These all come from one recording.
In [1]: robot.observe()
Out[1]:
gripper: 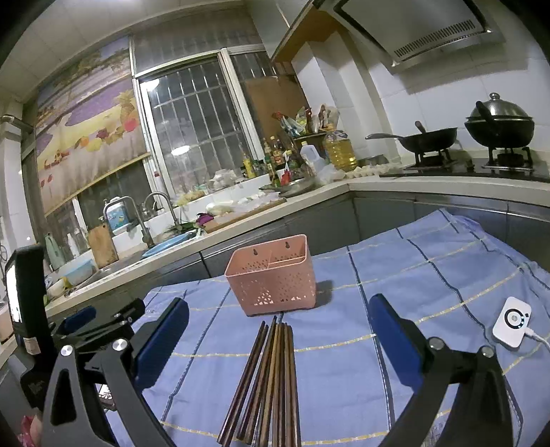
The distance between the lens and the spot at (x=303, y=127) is 50.7 in.
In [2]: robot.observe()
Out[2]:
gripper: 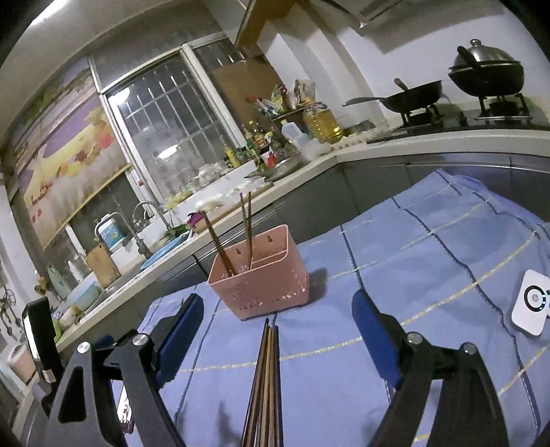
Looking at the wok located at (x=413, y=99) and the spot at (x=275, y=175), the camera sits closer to the wok located at (x=413, y=99).
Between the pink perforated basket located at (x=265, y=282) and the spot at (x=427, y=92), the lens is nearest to the pink perforated basket located at (x=265, y=282).
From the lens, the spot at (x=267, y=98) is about 55.1 in away.
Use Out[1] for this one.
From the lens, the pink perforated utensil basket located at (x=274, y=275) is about 15.2 in away.
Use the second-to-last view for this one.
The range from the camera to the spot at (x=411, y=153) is 43.2 in.
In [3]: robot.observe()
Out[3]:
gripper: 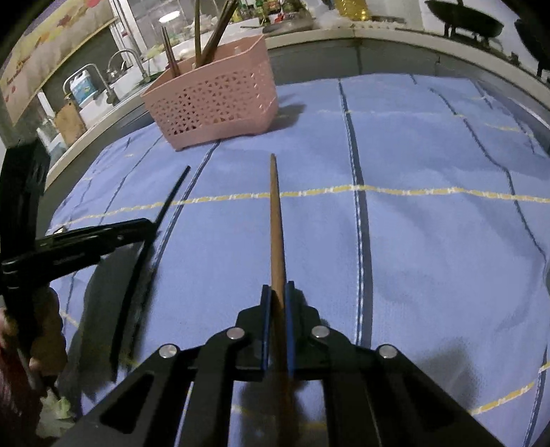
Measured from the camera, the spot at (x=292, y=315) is 3.3 in away.
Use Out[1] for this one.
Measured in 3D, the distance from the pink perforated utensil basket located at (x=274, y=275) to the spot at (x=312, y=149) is 41.9 in.
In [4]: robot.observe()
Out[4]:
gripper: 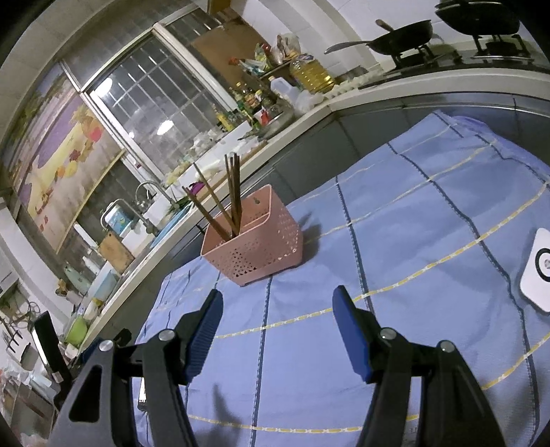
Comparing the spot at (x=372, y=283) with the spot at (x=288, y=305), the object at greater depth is the spot at (x=288, y=305).
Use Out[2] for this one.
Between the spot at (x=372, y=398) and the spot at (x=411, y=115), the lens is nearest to the spot at (x=372, y=398).
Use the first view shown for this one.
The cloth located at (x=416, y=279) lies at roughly 13.6 in from the camera.
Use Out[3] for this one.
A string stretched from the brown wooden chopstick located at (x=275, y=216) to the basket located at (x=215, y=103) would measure 6.4 in.
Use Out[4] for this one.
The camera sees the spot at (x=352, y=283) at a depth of 10.5 in.
